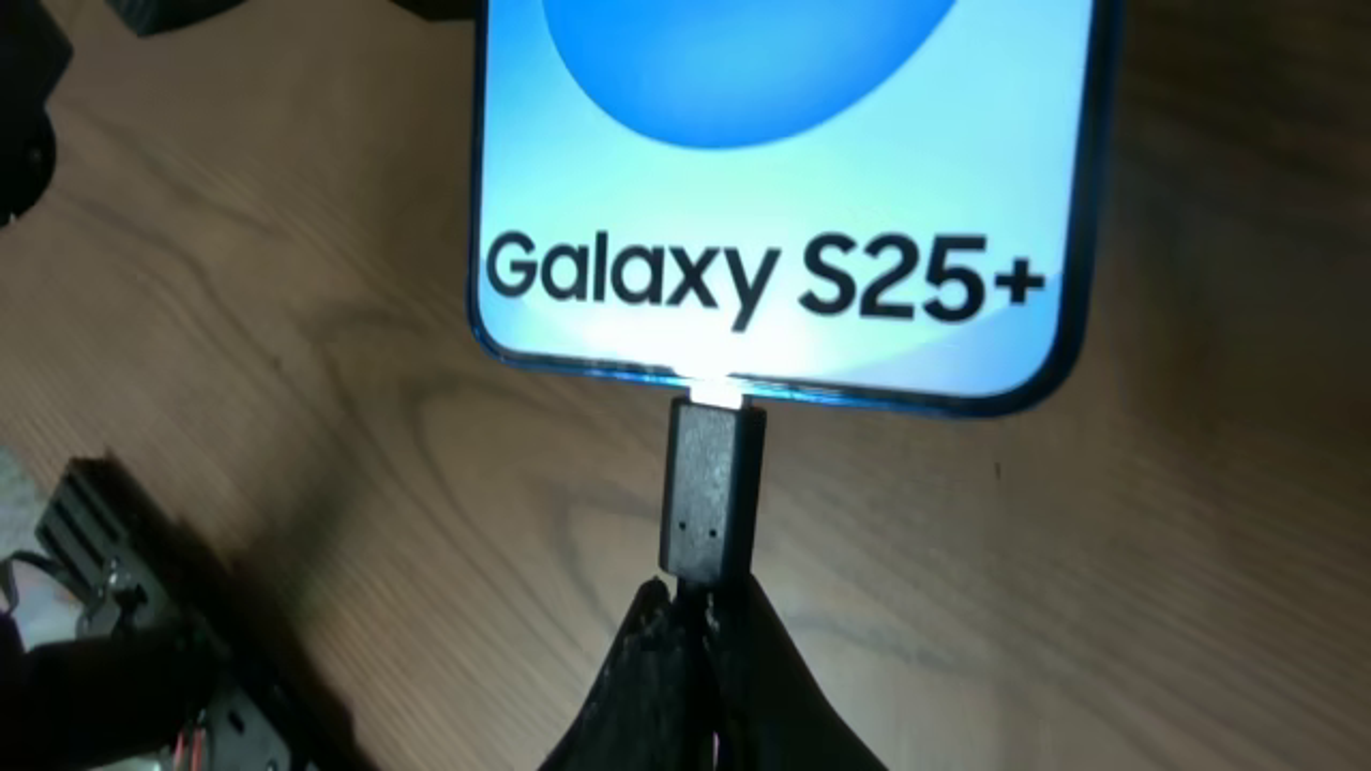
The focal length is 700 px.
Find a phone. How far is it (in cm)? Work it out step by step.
Location: (787, 193)
Edges: (474, 185), (1094, 210)
Span in pixels = √((1094 − 474)² + (210 − 185)²) = 621 px
Actual span ≈ 7.4 cm
Distance from the camera = focal length × actual span ÷ span in pixels = 700 × 7.4 ÷ 621 = 8.3 cm
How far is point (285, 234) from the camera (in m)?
0.44
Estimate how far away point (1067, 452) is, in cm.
23.8
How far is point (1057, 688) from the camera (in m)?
0.23
